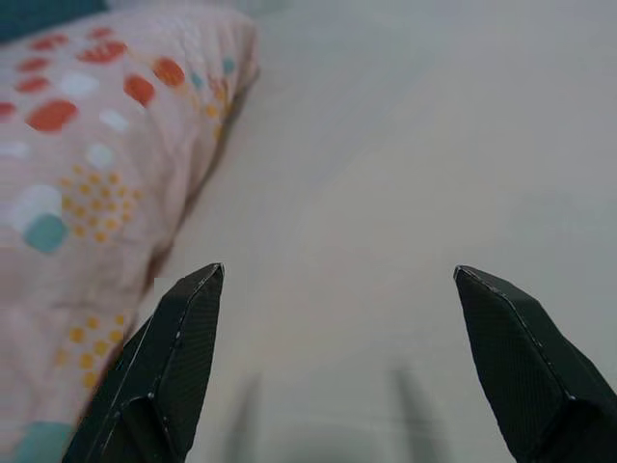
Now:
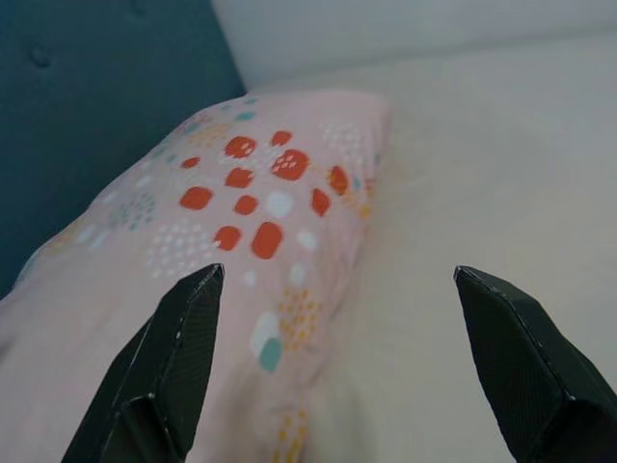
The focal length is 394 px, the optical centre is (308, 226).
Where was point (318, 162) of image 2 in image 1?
[139, 50]
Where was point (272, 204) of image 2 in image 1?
[66, 84]
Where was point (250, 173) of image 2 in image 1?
[45, 59]
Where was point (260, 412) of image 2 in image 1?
[30, 300]
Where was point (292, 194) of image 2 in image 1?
[97, 76]
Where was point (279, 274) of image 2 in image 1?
[66, 149]
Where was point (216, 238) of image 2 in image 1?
out of view
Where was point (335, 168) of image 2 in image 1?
[165, 59]
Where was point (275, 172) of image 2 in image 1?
[75, 56]
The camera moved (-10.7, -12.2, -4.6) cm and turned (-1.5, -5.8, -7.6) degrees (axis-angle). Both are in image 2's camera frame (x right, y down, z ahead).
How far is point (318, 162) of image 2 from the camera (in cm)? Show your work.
In image 1: (139, 50)
Lens distortion: small
With the camera's turn undone = (139, 50) rotated by (1.5, 5.8, 7.6) degrees = (207, 26)
Disparity in y = 26 − 162 = -136 px
Pixels from centre = 26 − 226 = -200 px
Depth = (focal length × move down − pixels from centre × move ahead) ÷ disparity = (394 × (-12.2) − (-200) × (-4.6)) ÷ (-136) = (-4806.8 − 920) ÷ (-136) = -5726.8 ÷ (-136) = 42.1 cm
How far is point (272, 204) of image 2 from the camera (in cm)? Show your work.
In image 1: (66, 84)
Lens distortion: small
With the camera's turn undone = (66, 84) rotated by (1.5, 5.8, 7.6) degrees = (136, 53)
Disparity in y = 53 − 204 = -151 px
Pixels from centre = 53 − 226 = -173 px
Depth = (focal length × move down − pixels from centre × move ahead) ÷ disparity = (394 × (-12.2) − (-173) × (-4.6)) ÷ (-151) = (-4806.8 − 795.8) ÷ (-151) = -5602.6 ÷ (-151) = 37.1 cm
